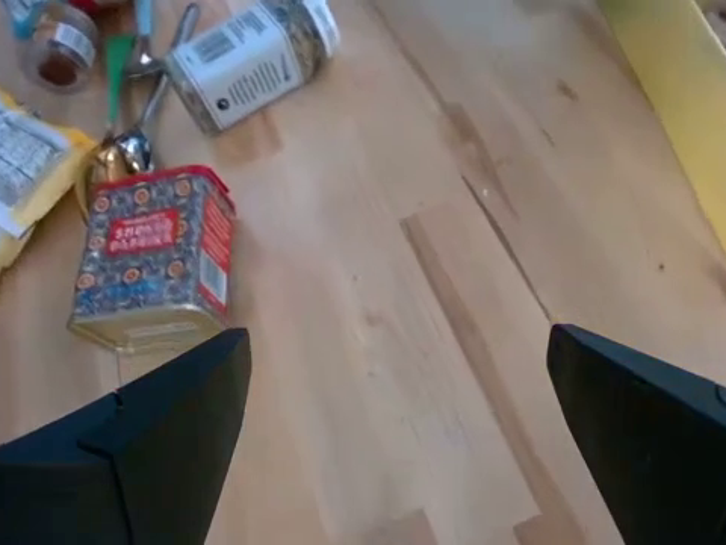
(1) How far in front of the end effector tip, along its axis, is the small spice jar at pixel column 62, row 43?
Solution: Around 27.2 cm
(2) side-to-side offset of the small spice jar at pixel column 62, row 43 from fingertips
Solution: Left by 21.9 cm
(3) In the camera's picture, would you move the gripper up or down to point at the small spice jar at pixel column 62, row 43?
Solution: Up
